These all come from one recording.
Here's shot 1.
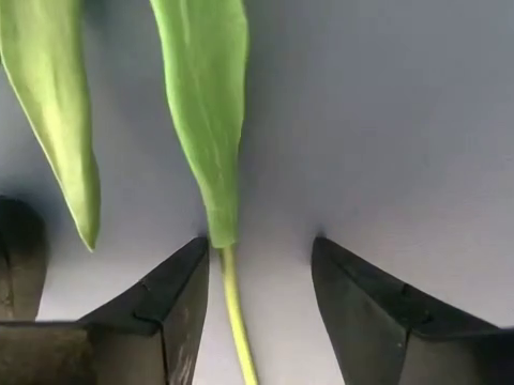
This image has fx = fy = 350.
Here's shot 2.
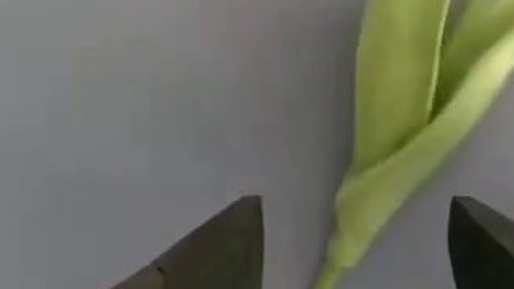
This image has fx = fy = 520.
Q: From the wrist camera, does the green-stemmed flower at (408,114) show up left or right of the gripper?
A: Right
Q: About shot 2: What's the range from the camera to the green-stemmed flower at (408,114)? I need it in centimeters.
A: 12.2 centimeters
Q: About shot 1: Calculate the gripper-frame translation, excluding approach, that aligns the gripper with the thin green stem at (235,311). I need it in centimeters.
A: Left by 0.8 centimeters, down by 2.1 centimeters
